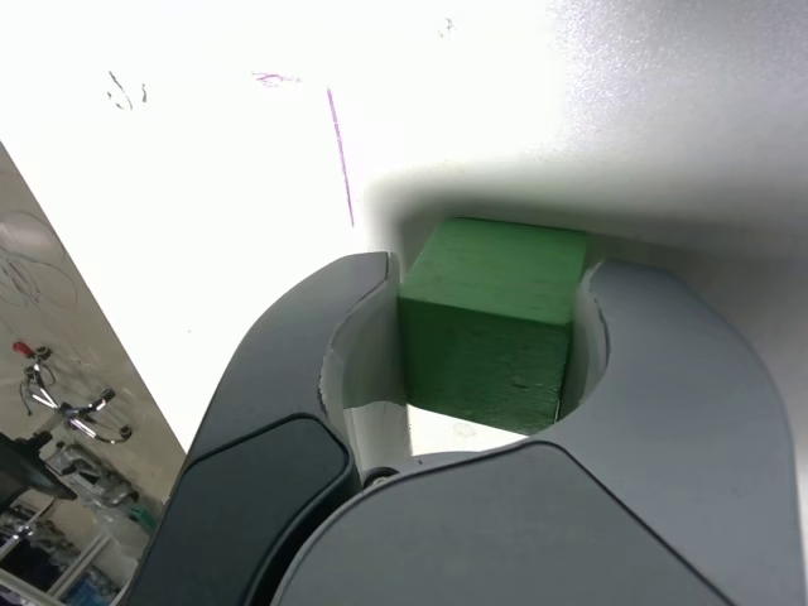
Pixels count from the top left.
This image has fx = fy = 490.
* **the green cube width:** 3.7 cm
* **the green cube size along longest axis:** 5.3 cm
